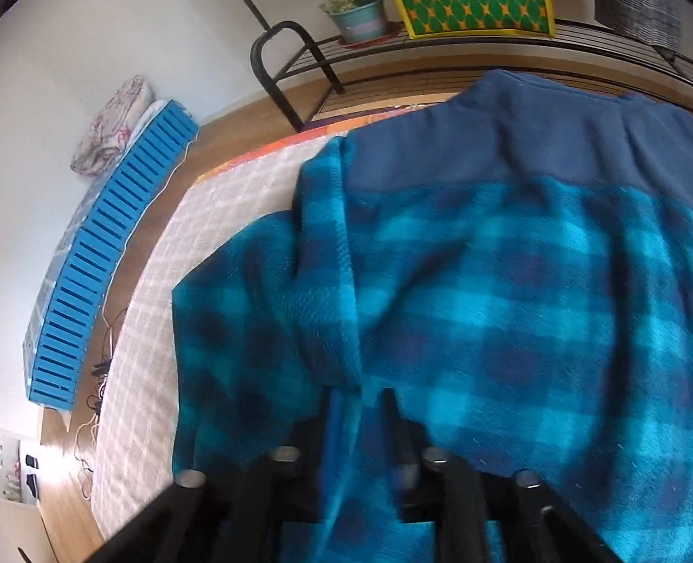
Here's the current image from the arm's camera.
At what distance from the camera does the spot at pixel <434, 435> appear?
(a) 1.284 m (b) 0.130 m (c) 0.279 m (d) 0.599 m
(b)
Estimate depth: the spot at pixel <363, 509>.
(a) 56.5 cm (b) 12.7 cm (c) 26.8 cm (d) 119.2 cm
(b)
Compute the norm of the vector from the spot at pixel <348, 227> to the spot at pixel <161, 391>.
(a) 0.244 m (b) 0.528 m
(a)
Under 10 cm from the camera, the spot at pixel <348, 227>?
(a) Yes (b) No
(b)
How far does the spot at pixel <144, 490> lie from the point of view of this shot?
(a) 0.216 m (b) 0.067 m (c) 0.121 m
(a)
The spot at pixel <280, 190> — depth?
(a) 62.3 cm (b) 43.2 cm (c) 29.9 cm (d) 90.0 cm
(c)
